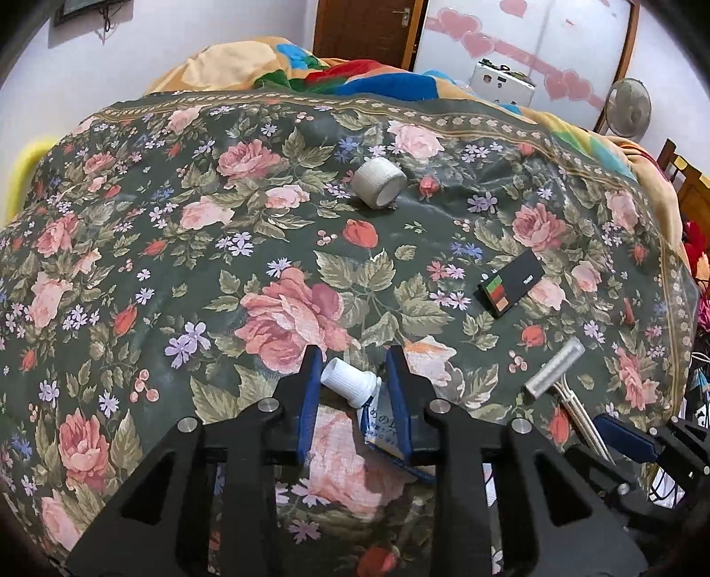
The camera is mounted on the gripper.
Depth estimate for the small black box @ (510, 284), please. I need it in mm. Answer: ~162 millimetres
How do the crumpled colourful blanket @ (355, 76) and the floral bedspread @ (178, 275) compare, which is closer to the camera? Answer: The floral bedspread
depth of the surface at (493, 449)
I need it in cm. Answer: ~6.2 centimetres
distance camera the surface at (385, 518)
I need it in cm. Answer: ~8.3 centimetres
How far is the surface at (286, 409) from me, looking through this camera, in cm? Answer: ~7.9 centimetres
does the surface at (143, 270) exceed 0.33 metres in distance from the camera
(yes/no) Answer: No
